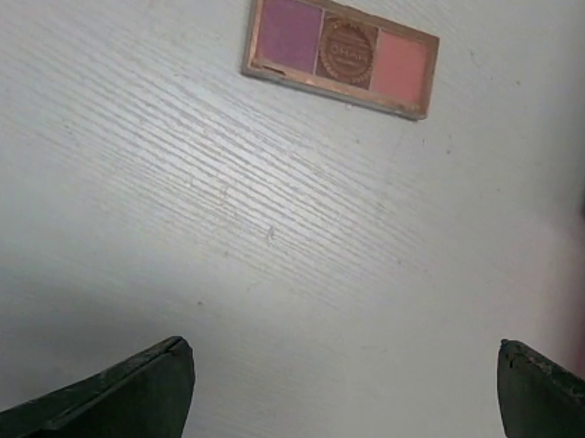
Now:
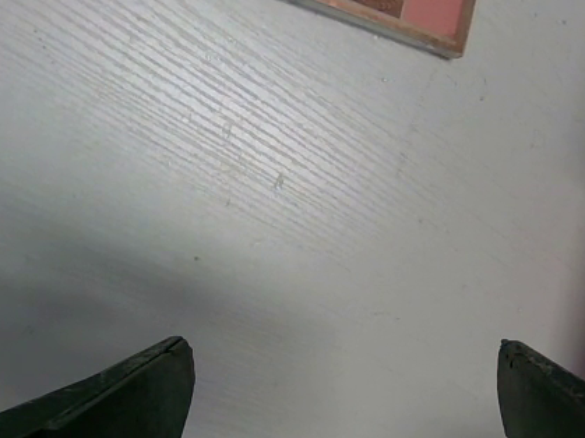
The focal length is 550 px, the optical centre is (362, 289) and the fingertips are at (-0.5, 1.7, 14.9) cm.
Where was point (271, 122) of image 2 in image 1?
[261, 183]
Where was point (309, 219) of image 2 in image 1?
[298, 265]
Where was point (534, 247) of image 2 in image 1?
[508, 281]
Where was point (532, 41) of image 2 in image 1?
[490, 100]
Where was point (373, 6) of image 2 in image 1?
[344, 81]
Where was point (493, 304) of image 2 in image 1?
[474, 334]
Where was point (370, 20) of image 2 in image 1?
[343, 93]
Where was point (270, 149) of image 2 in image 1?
[261, 206]
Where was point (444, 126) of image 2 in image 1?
[416, 178]
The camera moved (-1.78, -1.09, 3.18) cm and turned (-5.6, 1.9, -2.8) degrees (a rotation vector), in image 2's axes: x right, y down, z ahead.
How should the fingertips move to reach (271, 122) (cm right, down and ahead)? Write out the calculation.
Same point in image 1: (261, 183)
Lens distortion: small
With the camera's turn undone = (261, 183) rotated by (5.6, -1.9, 2.8) degrees = (246, 120)
Parallax in x = 246 − 271 = -25 px
Pixels from centre = 246 − 362 = -116 px
Depth = (focal length × move right − pixels from centre × move ahead) / parallax = (550 × (-1.78) − (-116) × 3.18) / (-25) = (-979 − (-368.88)) / (-25) = -610.12 / (-25) = 24.4 cm
Right of the camera = (x − centre x) × depth / focal length = (271 − 362) × 24.4 / 550 = -4.0 cm
Down from the camera = (y − centre y) × depth / focal length = (122 − 289) × 24.4 / 550 = -7.4 cm
From the fingertips = (right, down, depth) − fingertips = (-4.0, -7.4, 24.4) − (-0.5, 1.7, 14.9) = (-3.5, -9.1, 9.5) cm
Is that point where the fingertips would close? no
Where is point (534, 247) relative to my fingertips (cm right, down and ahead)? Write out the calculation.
Same point in image 1: (508, 281)
Lens distortion: small
With the camera's turn undone = (508, 281) rotated by (5.6, -1.9, 2.8) degrees = (491, 234)
Parallax in x = 491 − 534 = -43 px
Pixels from centre = 491 − 362 = 129 px
Depth = (focal length × move right − pixels from centre × move ahead) / parallax = (550 × (-1.78) − 129 × 3.18) / (-43) = (-979 − 410.22) / (-43) = -1389.22 / (-43) = 32.3 cm
Right of the camera = (x − centre x) × depth / focal length = (534 − 362) × 32.3 / 550 = 10.1 cm
Down from the camera = (y − centre y) × depth / focal length = (247 − 289) × 32.3 / 550 = -2.5 cm
From the fingertips = (right, down, depth) − fingertips = (10.1, -2.5, 32.3) − (-0.5, 1.7, 14.9) = (10.6, -4.2, 17.4) cm
Is that point where the fingertips would close? no
